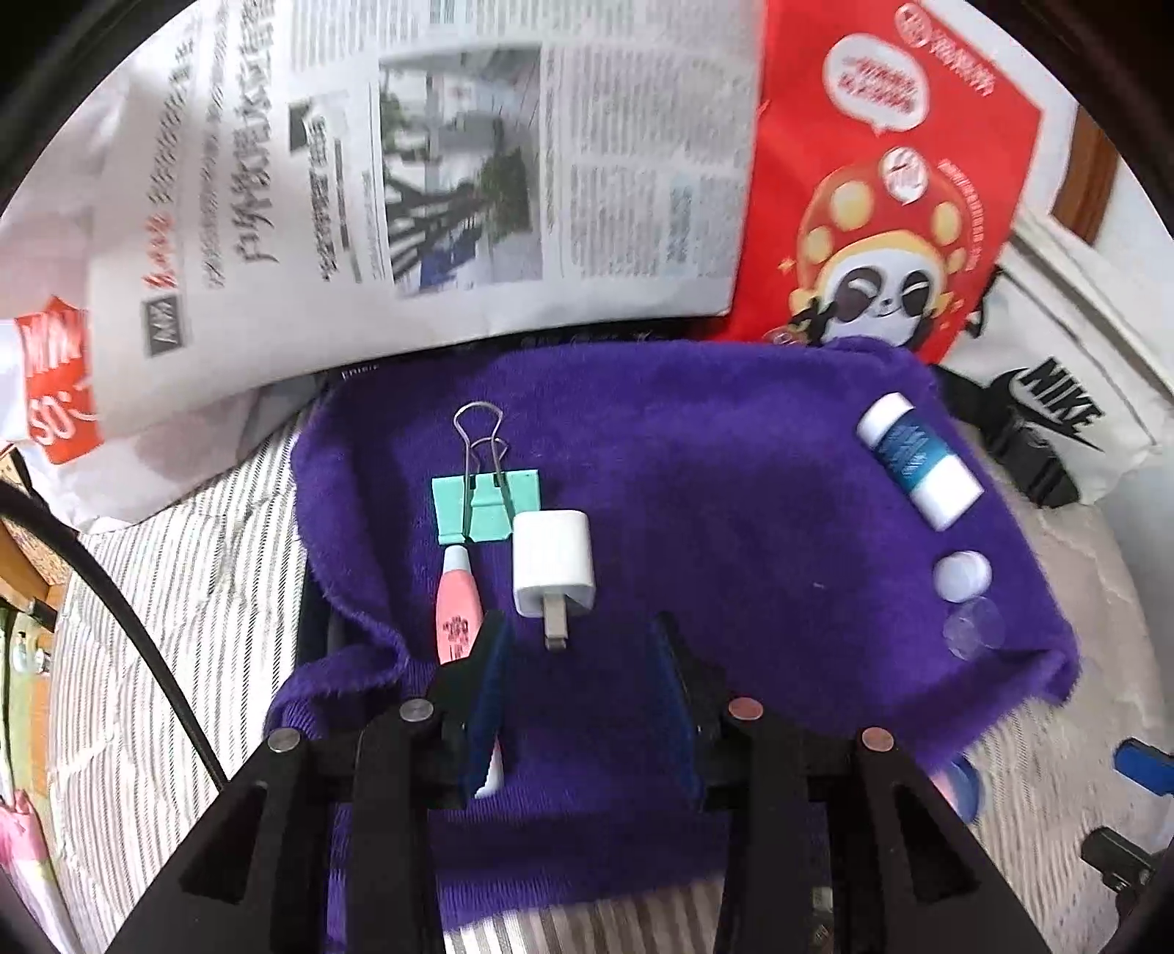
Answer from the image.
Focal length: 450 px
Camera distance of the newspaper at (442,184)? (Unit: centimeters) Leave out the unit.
13.0
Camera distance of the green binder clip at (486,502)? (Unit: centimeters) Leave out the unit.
17.0
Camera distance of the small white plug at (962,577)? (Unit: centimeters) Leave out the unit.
15.3
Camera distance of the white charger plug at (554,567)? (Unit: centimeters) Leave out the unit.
14.4
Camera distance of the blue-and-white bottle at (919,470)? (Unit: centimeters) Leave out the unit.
18.2
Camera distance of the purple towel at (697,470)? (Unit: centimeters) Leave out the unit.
20.2
